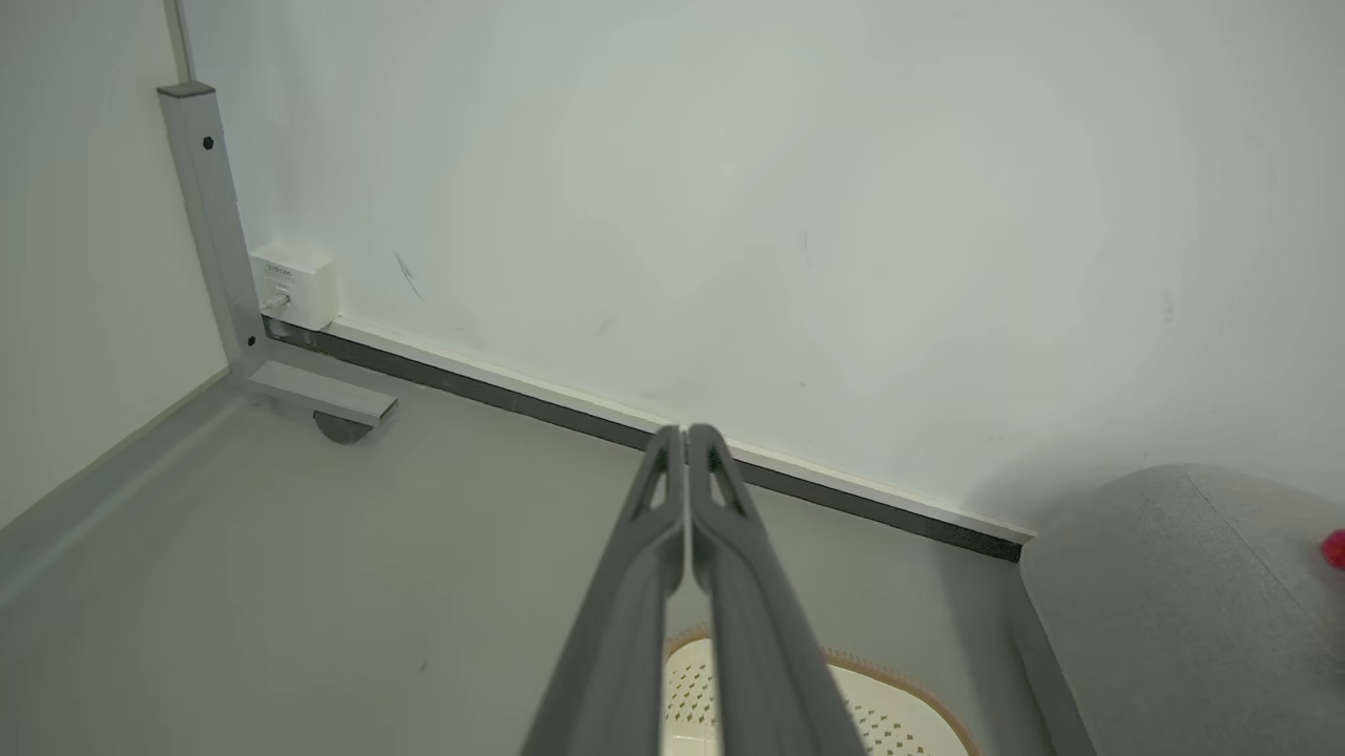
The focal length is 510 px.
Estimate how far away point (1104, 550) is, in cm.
54.4
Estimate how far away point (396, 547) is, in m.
0.567
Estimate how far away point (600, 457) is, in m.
0.758
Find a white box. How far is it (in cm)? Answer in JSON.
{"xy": [291, 269], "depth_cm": 63.4}
